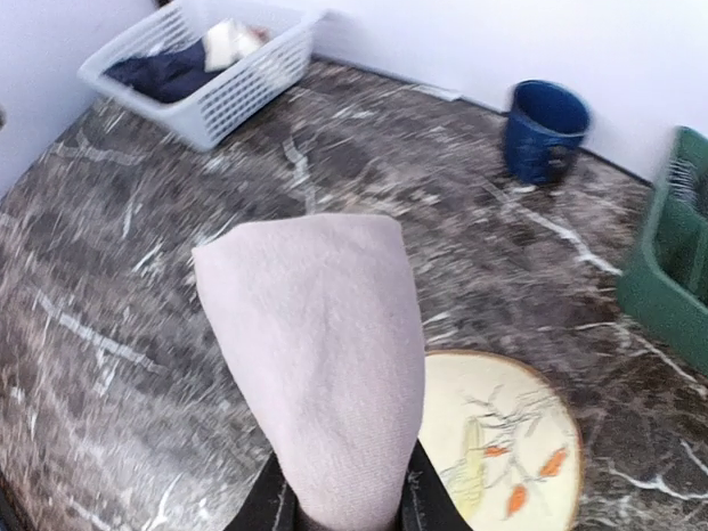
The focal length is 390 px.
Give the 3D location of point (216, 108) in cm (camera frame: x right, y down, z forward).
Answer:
(-15.3, -17.4, 39.2)

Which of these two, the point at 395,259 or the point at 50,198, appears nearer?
the point at 395,259

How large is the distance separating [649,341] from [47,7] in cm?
99.1

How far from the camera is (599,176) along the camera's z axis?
0.384 m

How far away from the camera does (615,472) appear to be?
24.1 centimetres

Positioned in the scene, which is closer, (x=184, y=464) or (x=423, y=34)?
(x=184, y=464)

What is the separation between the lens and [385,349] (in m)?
0.074

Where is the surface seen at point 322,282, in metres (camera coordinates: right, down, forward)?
(-0.006, 0.003, 0.078)

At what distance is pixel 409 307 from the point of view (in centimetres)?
8.0

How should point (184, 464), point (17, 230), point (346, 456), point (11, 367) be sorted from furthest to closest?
point (17, 230), point (11, 367), point (184, 464), point (346, 456)

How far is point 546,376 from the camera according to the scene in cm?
29.0

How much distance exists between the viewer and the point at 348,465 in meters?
0.065

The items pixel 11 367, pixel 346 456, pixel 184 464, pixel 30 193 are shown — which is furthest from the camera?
pixel 30 193

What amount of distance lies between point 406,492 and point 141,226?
437 millimetres

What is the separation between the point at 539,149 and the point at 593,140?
156 millimetres

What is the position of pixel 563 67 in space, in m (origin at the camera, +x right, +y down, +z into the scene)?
(0.247, -0.231, 0.373)

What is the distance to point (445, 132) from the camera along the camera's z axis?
433mm

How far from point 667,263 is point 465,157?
0.829ft

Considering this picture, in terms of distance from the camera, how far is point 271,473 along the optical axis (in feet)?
0.251

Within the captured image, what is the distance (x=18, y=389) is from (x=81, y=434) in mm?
126

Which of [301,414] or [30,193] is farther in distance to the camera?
[30,193]

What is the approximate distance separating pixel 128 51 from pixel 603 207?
0.731m

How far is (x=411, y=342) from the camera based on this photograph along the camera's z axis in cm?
7.7
